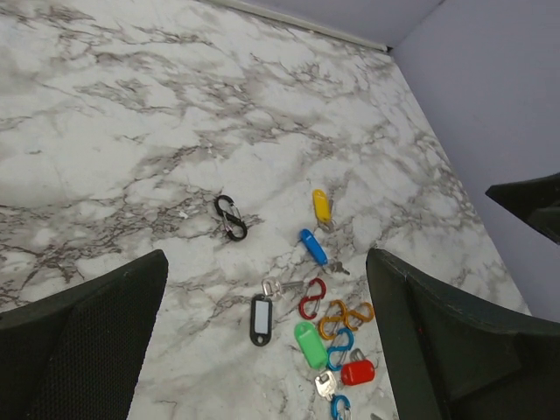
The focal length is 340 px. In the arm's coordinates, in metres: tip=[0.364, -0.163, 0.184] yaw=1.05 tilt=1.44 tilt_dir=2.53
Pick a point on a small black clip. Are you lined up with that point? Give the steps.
Small black clip: at (226, 216)
Where the gripper would land if lowered vertically: (152, 330)
Gap right in the image ≈ 0.051 m
Gap up in the image ≈ 0.117 m
Image right, in the arm's axes = (cos(yaw), sin(yaw)) = (cos(1.05), sin(1.05)) = (0.498, 0.867)
Image up, in the arm's axes = (-sin(yaw), cos(yaw)) = (-0.867, 0.498)
Move = gap right × image right + gap up × image up = 0.051 × (0.498, 0.867) + 0.117 × (-0.867, 0.498) = (-0.076, 0.102) m
Goal = tip + move = (0.364, -0.163) + (-0.076, 0.102) = (0.288, -0.061) m
Distance to move = √((-0.076)² + 0.102²) = 0.127 m
Lined up (within 0.02 m)? 0.127 ≥ 0.02, so no
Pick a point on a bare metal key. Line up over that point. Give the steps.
Bare metal key: at (325, 382)
Where the gripper would land if lowered vertically: (152, 330)
Gap right in the image ≈ 0.176 m
Gap up in the image ≈ -0.030 m
Image right, in the arm's axes = (cos(yaw), sin(yaw)) = (cos(1.05), sin(1.05)) = (0.498, 0.867)
Image up, in the arm's axes = (-sin(yaw), cos(yaw)) = (-0.867, 0.498)
Move = gap right × image right + gap up × image up = 0.176 × (0.498, 0.867) + (-0.030) × (-0.867, 0.498) = (0.114, 0.138) m
Goal = tip + move = (0.364, -0.163) + (0.114, 0.138) = (0.478, -0.025) m
Distance to move = √(0.114² + 0.138²) = 0.179 m
Lined up to begin with (within 0.02 m)? 0.179 ≥ 0.02, so no
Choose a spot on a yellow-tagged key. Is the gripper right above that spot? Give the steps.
Yellow-tagged key: at (319, 197)
Where the gripper would land if lowered vertically: (152, 330)
Gap right in the image ≈ 0.178 m
Gap up in the image ≈ 0.186 m
Image right, in the arm's axes = (cos(yaw), sin(yaw)) = (cos(1.05), sin(1.05)) = (0.498, 0.867)
Image up, in the arm's axes = (-sin(yaw), cos(yaw)) = (-0.867, 0.498)
Move = gap right × image right + gap up × image up = 0.178 × (0.498, 0.867) + 0.186 × (-0.867, 0.498) = (-0.073, 0.247) m
Goal = tip + move = (0.364, -0.163) + (-0.073, 0.247) = (0.291, 0.084) m
Distance to move = √((-0.073)² + 0.247²) = 0.258 m
Lined up (within 0.02 m)? 0.258 ≥ 0.02, so no
